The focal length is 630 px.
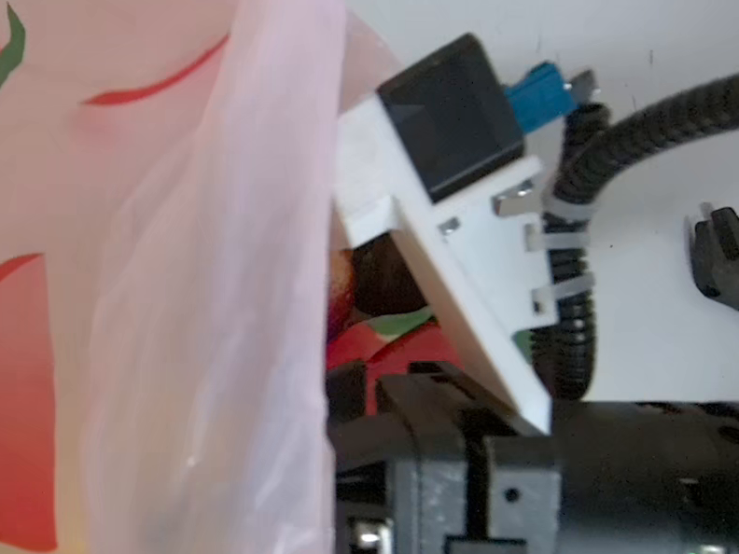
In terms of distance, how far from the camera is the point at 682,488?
0.587 ft

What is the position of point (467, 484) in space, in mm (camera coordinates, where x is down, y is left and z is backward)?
(44, -20, -151)

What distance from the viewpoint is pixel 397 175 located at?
0.157m

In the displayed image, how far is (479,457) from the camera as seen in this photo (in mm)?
151

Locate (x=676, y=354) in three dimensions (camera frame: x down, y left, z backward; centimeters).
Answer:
(6.3, -22.6, -60.2)

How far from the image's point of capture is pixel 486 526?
14.7 cm

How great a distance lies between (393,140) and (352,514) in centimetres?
8.0

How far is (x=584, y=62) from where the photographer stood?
59.3 cm

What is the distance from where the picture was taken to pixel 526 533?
0.148 metres

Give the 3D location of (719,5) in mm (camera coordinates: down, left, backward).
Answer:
(-214, -281, -716)

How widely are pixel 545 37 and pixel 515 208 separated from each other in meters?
0.435

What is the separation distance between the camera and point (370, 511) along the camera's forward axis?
0.460 ft

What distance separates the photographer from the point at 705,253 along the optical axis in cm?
62.5

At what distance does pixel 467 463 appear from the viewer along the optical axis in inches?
5.96
